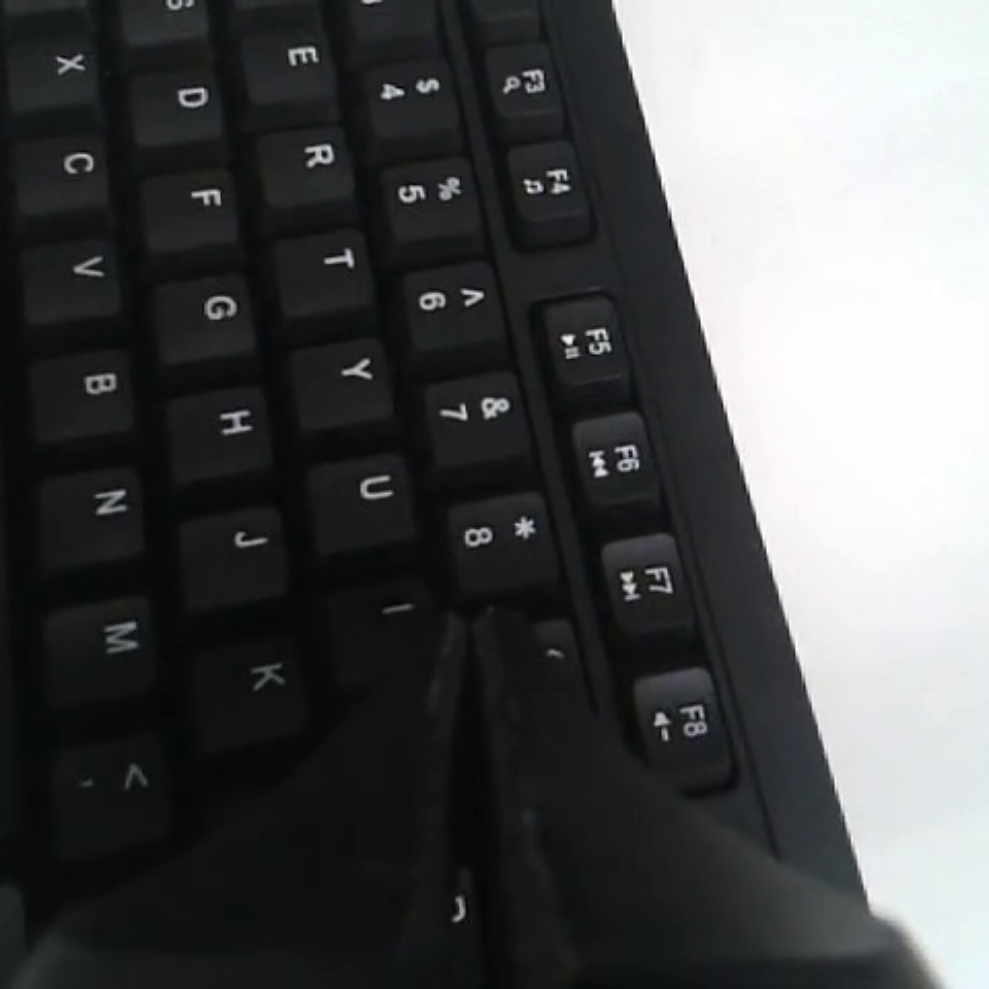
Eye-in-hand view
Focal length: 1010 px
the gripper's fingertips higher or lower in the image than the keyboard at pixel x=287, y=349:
lower
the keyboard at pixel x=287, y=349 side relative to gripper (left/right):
left
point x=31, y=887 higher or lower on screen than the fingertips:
lower
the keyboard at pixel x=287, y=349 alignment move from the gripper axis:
left 2.7 cm / up 3.4 cm
